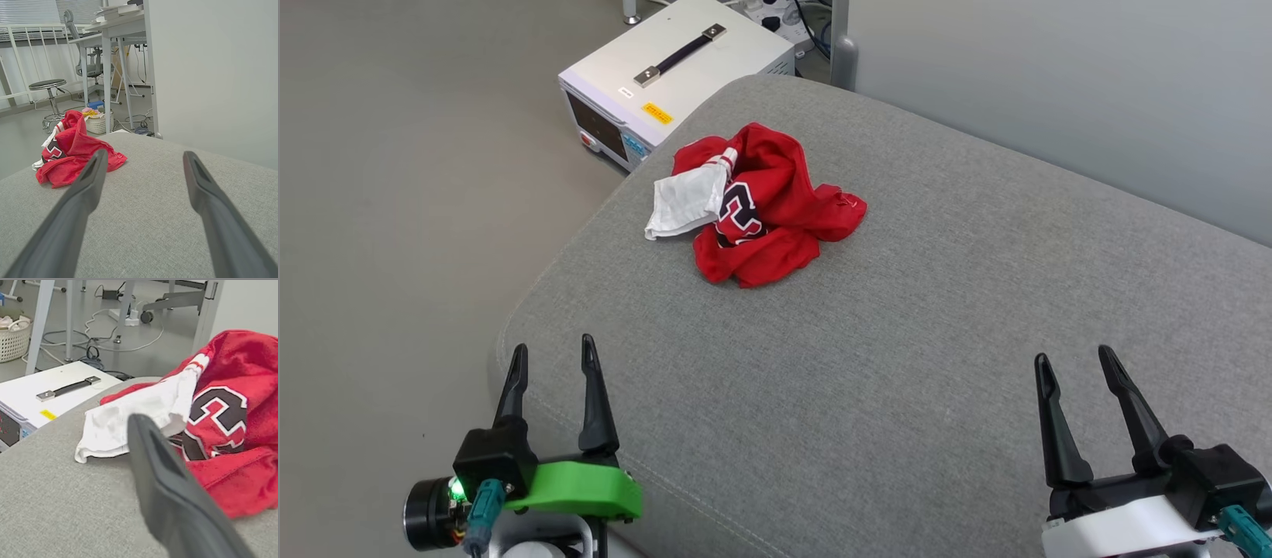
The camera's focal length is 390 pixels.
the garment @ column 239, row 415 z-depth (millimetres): 318
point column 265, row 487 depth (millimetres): 350
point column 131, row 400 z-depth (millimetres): 376
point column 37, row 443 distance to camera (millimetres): 418
